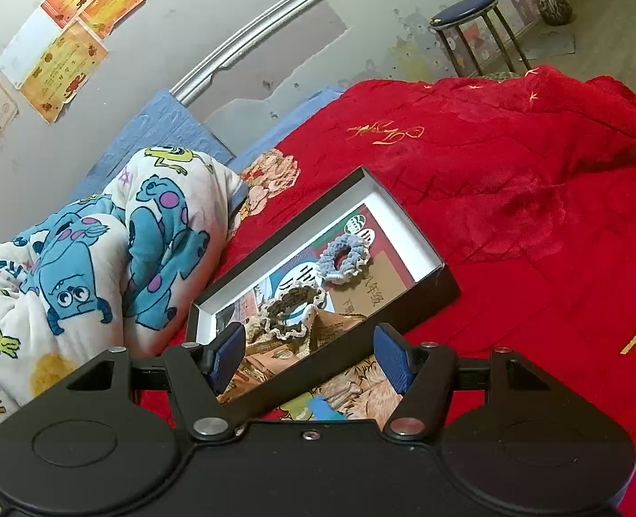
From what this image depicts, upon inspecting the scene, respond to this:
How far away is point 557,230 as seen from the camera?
8.61 inches

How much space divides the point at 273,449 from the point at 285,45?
53.77 inches

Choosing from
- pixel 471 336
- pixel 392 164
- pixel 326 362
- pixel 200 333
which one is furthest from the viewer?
pixel 200 333

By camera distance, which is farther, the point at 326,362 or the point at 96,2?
the point at 96,2

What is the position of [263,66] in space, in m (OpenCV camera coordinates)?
(-0.207, -0.738, 1.124)

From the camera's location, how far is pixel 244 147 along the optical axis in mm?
1244

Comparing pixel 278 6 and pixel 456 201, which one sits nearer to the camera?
pixel 456 201

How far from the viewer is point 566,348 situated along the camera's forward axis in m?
0.162

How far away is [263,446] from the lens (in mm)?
52

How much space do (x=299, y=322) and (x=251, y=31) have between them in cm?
119.4

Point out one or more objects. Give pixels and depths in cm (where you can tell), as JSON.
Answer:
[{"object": "folded cartoon-print quilt", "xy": [88, 270], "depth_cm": 44.7}, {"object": "light blue scrunchie", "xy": [341, 254]}, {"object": "stool", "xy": [469, 14], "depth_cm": 83.5}]

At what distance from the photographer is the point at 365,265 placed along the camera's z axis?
34.2 cm

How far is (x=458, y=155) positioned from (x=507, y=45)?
5.384 feet

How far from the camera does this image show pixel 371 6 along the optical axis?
1.107m

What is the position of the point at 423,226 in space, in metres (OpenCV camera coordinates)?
(0.106, -0.032, 0.326)

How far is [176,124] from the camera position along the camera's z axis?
111.4cm

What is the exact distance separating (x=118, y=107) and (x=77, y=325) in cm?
100.6

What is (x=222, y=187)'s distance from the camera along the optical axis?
68.3 cm
